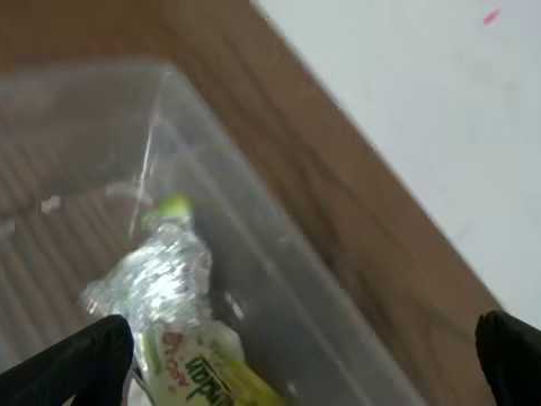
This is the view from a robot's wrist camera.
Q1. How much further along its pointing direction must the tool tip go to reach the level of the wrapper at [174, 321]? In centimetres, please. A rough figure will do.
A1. 9 centimetres

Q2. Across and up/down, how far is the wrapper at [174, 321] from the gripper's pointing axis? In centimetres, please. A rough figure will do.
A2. 8 centimetres left, 8 centimetres down

